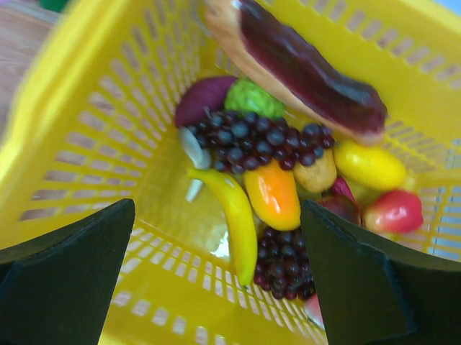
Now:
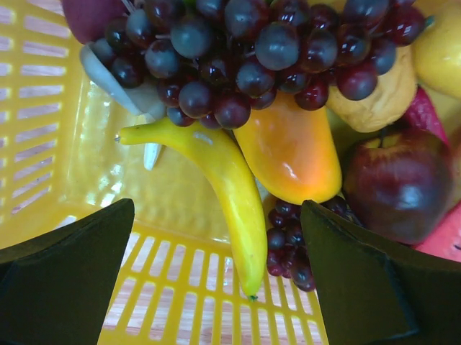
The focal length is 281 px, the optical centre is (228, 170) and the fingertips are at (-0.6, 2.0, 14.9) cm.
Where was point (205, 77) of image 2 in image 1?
[242, 146]
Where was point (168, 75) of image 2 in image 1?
[226, 143]
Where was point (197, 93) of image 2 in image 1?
[237, 152]
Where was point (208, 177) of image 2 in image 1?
[227, 206]
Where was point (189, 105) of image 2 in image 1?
[232, 157]
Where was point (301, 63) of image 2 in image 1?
[284, 145]
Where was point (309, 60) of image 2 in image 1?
[287, 143]
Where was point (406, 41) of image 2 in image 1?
[327, 147]
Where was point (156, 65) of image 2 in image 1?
[222, 137]
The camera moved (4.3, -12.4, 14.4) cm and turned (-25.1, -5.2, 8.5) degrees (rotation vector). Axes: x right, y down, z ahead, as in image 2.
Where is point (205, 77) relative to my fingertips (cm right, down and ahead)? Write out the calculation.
Same point in image 1: (242, 146)
Lens distortion: small
Corrected for the turn = (242, 146) rotated by (25.1, 5.2, -8.5) degrees = (258, 3)
Shift in y = 3 - 77 = -74 px
Pixels from centre = 3 - 170 = -167 px
Depth = (focal length * move down - pixels from centre * move ahead) / shift = (281 * (-12.4) - (-167) * 14.4) / (-74) = (-3484.4 - (-2404.8)) / (-74) = -1079.6 / (-74) = 14.6 cm
Right of the camera = (x - centre x) * depth / focal length = (205 - 228) * 14.6 / 281 = -1.2 cm
Down from the camera = (y - centre y) * depth / focal length = (77 - 170) * 14.6 / 281 = -4.8 cm
From the fingertips = (right, down, depth) - fingertips = (-1.2, -4.8, 14.6) - (-0.6, 2.0, 14.9) = (-0.6, -6.8, -0.3) cm
Between the fingers? no
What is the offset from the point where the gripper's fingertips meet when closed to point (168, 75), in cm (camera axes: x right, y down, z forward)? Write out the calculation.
Same point in image 1: (226, 143)
Lens distortion: small
Corrected for the turn = (226, 143) rotated by (25.1, 5.2, -8.5) degrees = (239, 3)
Shift in y = 3 - 75 = -72 px
Pixels from centre = 3 - 170 = -167 px
Depth = (focal length * move down - pixels from centre * move ahead) / shift = (281 * (-12.4) - (-167) * 14.4) / (-72) = (-3484.4 - (-2404.8)) / (-72) = -1079.6 / (-72) = 15.0 cm
Right of the camera = (x - centre x) * depth / focal length = (168 - 228) * 15.0 / 281 = -3.2 cm
Down from the camera = (y - centre y) * depth / focal length = (75 - 170) * 15.0 / 281 = -5.1 cm
From the fingertips = (right, down, depth) - fingertips = (-3.2, -5.1, 15.0) - (-0.6, 2.0, 14.9) = (-2.6, -7.1, 0.1) cm
Between the fingers? no
